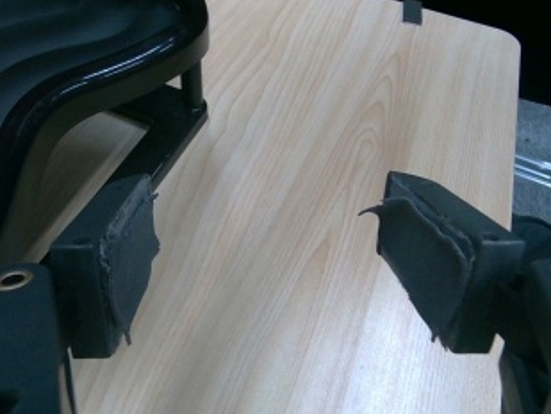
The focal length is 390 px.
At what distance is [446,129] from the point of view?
34.6 centimetres

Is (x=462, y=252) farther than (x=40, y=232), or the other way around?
(x=40, y=232)

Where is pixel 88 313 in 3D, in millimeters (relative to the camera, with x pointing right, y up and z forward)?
(-38, -22, 75)

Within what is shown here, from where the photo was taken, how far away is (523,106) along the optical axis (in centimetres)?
148.2

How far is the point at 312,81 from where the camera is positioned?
358 mm

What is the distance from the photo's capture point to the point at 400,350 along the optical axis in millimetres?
236

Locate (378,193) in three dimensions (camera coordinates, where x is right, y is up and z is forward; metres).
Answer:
(0.077, 0.010, 0.298)

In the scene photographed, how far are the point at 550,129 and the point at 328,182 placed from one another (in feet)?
4.85

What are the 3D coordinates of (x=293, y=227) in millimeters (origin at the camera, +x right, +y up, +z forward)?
(12, -14, 272)

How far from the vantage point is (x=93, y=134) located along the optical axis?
0.29m

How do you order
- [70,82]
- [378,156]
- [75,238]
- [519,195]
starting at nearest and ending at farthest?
[75,238] < [70,82] < [378,156] < [519,195]

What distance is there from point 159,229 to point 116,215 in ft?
0.59

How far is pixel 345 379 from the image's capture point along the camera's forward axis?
0.22 meters

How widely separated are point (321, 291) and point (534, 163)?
1.31 meters

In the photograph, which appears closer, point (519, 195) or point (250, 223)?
point (250, 223)

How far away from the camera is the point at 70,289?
74mm

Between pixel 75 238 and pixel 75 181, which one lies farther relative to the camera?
pixel 75 181

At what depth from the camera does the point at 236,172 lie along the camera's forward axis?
29.1cm

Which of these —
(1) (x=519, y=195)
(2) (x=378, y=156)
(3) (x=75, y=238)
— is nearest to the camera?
(3) (x=75, y=238)

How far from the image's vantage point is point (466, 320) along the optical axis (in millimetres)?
81

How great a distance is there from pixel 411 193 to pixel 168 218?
19.7 cm

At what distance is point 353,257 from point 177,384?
0.14 meters

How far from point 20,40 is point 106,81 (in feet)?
0.17
